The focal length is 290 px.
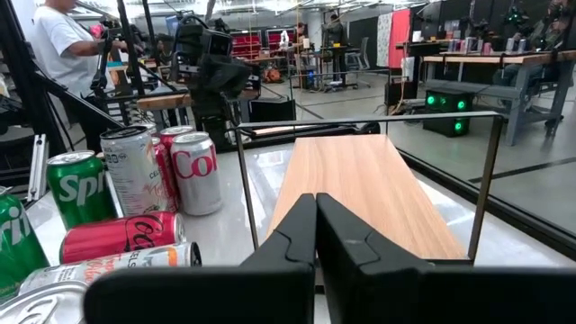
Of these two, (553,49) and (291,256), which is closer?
(291,256)

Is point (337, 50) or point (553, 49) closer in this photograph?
point (553, 49)

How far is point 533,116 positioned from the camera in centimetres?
287.3

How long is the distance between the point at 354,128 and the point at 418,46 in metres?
3.295

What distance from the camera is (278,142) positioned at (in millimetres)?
821

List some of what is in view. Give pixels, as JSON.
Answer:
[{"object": "person", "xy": [67, 54]}]

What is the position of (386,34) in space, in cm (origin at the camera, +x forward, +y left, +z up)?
(416.2, -143.8, 183.6)

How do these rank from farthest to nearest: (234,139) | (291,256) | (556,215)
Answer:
(556,215) → (234,139) → (291,256)

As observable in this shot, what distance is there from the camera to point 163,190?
1.382 ft

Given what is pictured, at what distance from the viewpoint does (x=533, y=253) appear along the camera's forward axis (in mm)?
319

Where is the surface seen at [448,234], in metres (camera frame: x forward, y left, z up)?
(0.289, -0.162, -0.071)

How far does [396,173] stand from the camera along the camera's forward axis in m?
0.431

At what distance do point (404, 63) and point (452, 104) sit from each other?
0.792 metres

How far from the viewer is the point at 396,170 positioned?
0.437 metres

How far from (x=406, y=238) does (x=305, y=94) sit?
459.6cm

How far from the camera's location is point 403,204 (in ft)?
1.133

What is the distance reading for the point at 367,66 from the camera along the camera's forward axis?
4.443m

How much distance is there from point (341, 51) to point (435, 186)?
172.16 inches
